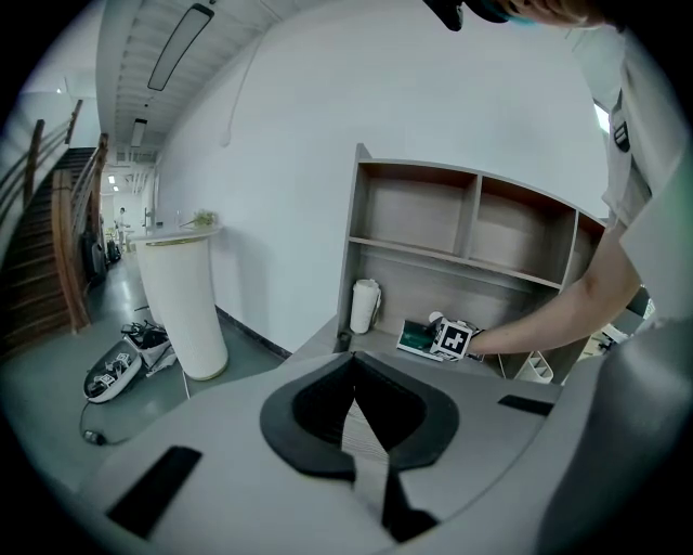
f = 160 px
Of the pack seen at <414, 338> and the point at <244, 359>, the one nearer the lens is the pack seen at <414, 338>.
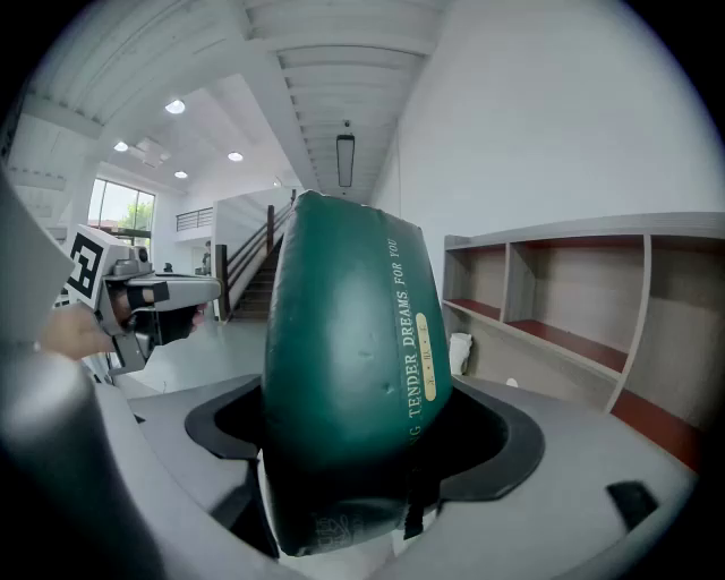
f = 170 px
Of the point at <458, 281> and the point at <214, 253>, the one nearer the lens is the point at <458, 281>.
